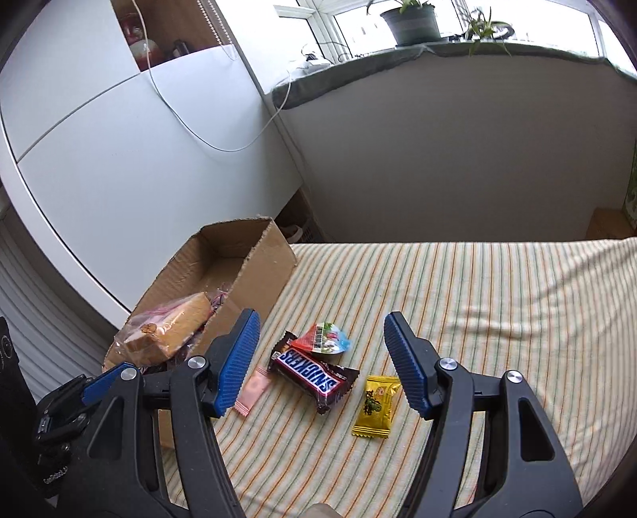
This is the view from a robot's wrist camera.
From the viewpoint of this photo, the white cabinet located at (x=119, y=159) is 30.6 centimetres away.
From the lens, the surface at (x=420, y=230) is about 70.3 centimetres away.
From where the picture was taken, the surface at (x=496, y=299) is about 15.8 centimetres away.
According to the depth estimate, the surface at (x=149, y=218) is 37.6 centimetres from the camera.
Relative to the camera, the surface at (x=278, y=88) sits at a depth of 55.7 centimetres.
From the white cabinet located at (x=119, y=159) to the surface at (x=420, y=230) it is 78.0 centimetres.
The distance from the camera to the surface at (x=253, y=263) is 21.9 centimetres.
